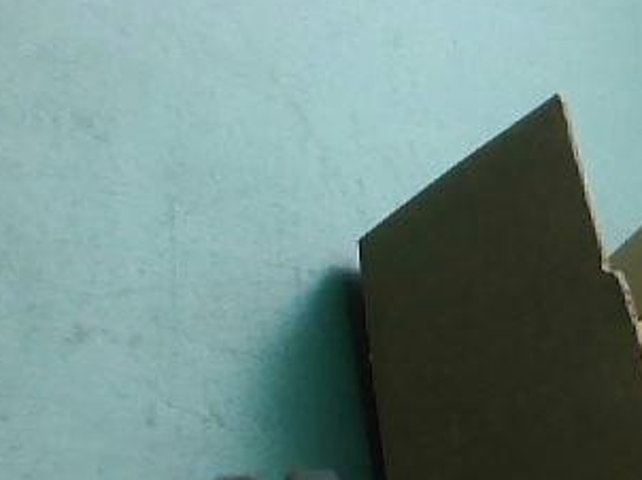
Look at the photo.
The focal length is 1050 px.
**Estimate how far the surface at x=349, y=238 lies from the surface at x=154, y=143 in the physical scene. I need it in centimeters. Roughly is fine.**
8 centimeters

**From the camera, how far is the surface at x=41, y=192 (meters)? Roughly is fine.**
0.33 meters

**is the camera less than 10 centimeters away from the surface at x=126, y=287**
no

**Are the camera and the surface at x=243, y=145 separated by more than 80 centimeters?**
no

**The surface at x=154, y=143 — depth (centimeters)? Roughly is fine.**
36 centimeters

